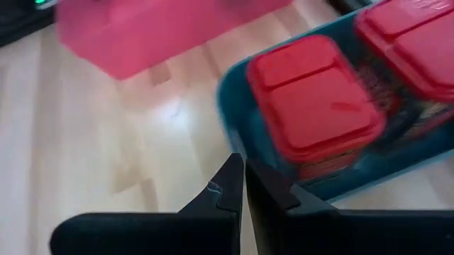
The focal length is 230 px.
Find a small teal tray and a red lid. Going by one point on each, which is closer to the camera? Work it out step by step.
Small teal tray: pixel (377, 165), depth ≈ 16.0 cm
Red lid: pixel (325, 121), depth ≈ 10.4 cm
Comparison: 10.4 < 16.0
Answer: red lid
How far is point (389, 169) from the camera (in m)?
0.157
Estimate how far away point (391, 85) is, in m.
0.119
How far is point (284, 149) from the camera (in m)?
0.103
